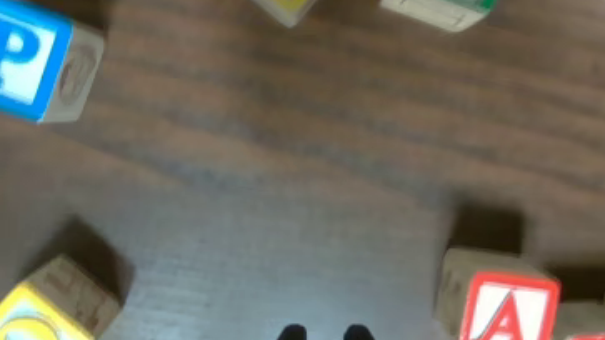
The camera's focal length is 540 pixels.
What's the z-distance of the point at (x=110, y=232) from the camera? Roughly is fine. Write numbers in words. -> nineteen centimetres
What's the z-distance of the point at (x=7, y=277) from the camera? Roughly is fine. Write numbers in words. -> twenty centimetres
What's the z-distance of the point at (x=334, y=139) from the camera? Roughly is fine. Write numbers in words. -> nineteen centimetres
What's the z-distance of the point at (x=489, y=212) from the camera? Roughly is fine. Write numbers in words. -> twenty centimetres
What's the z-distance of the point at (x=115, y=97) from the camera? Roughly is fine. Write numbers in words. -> nineteen centimetres
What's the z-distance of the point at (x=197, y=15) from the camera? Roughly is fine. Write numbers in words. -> nineteen centimetres
